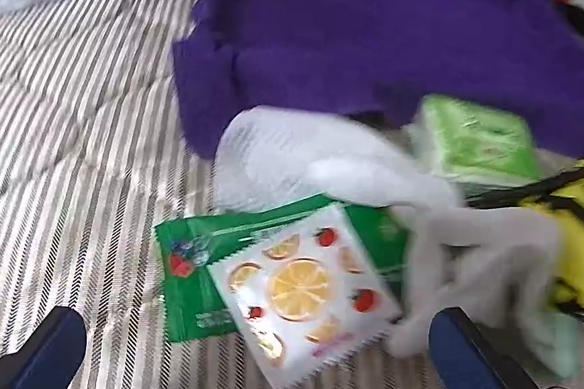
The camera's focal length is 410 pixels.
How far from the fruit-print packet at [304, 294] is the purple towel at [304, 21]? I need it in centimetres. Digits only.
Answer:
21.2
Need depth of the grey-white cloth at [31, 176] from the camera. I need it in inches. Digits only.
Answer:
8.4
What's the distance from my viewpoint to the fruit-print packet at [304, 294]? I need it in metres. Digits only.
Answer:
0.172
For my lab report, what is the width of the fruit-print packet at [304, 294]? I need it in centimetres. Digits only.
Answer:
6.5
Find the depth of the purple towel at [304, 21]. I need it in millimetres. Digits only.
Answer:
294
